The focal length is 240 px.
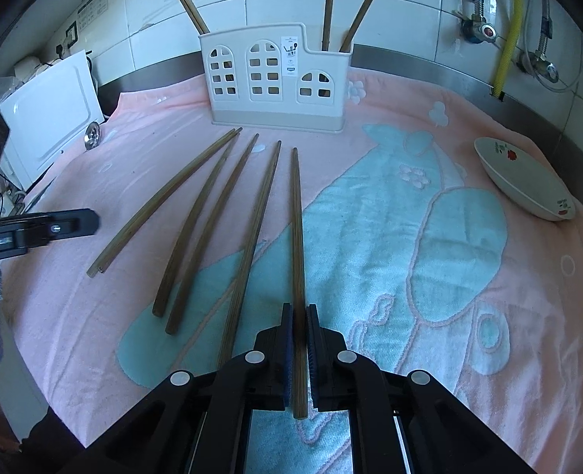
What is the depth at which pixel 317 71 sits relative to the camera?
226 mm

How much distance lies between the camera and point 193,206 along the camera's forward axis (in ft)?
0.63

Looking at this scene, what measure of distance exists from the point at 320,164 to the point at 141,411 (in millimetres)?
233

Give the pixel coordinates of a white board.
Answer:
(51, 115)

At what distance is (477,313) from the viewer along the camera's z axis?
0.390 ft

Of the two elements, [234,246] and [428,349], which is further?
[234,246]

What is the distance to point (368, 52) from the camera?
283 millimetres

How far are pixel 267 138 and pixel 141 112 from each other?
0.39 meters

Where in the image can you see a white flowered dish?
[527,177]

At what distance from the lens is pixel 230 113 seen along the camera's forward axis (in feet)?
0.97

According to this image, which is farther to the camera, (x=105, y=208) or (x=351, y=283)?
(x=105, y=208)

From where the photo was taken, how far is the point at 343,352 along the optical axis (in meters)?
0.07

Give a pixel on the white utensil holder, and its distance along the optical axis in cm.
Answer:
(275, 76), 23.9 cm

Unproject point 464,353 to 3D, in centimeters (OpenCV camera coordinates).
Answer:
(10.4, 6.8, 10.3)

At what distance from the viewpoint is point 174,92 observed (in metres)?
0.40

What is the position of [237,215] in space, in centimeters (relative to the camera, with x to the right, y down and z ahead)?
(-4.2, -1.7, 18.3)

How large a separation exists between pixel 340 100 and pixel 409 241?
0.19m

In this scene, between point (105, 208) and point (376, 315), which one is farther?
point (105, 208)

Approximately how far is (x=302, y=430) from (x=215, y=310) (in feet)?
0.27

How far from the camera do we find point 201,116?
345 millimetres

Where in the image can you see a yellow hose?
[509,41]

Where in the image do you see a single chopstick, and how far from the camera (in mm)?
[296, 228], 172 mm
